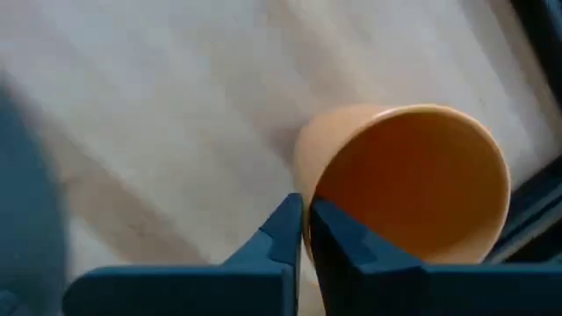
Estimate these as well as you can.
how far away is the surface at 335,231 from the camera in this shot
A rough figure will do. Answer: About 7 centimetres.
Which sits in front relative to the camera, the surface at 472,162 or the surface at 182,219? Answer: The surface at 472,162.
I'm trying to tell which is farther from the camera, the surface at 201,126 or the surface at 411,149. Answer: The surface at 201,126.
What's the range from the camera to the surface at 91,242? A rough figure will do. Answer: About 20 centimetres.
